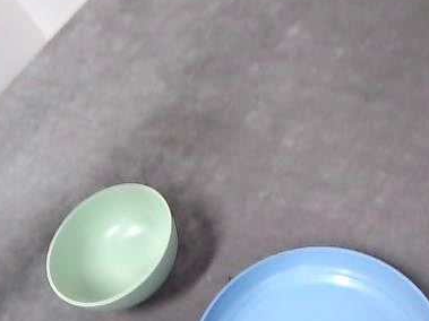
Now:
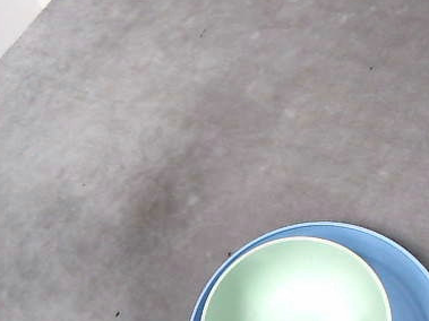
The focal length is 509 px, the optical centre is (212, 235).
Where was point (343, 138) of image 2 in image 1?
[340, 166]
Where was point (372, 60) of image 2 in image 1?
[368, 91]
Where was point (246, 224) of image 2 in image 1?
[246, 249]
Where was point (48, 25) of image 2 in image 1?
[53, 56]
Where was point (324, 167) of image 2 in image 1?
[322, 194]
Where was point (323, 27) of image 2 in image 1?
[320, 60]
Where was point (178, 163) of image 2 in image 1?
[179, 189]
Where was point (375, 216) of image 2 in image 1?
[372, 242]
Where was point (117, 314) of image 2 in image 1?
out of view
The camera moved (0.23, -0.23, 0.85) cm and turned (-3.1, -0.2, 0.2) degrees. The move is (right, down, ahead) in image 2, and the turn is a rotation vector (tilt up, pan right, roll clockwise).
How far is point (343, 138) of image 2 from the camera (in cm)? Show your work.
Same point in image 1: (340, 166)
Lens distortion: small
With the camera's turn undone = (340, 166) rotated by (3.1, 0.2, -0.2) degrees = (343, 137)
Shift in y = 137 - 138 = -1 px, too small to triangulate
Estimated depth ≈ 48.8 cm
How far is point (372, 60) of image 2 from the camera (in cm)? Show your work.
Same point in image 1: (368, 91)
Lens distortion: small
With the camera's turn undone = (368, 91) rotated by (3.1, 0.2, -0.2) degrees = (372, 60)
Shift in x = 372 - 372 = 0 px, too small to triangulate
Estimated depth ≈ 52.2 cm
